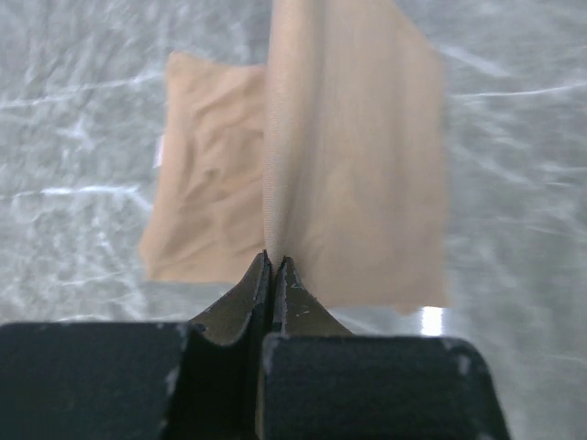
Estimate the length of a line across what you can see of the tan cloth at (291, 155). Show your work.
Physical size ≈ 25.7 cm
Edges: (163, 155), (442, 155)
Size in the image = 442 - 163 = 279 px
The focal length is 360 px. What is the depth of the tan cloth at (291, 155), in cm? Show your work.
Depth = focal length * physical size / size in the image = 360 * 25.7 / 279 = 33.2 cm
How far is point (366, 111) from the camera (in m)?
0.309
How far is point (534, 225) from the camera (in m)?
0.300
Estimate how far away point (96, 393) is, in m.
0.030
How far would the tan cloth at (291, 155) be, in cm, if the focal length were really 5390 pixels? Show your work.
Depth = focal length * physical size / size in the image = 5390 * 25.7 / 279 = 496.5 cm
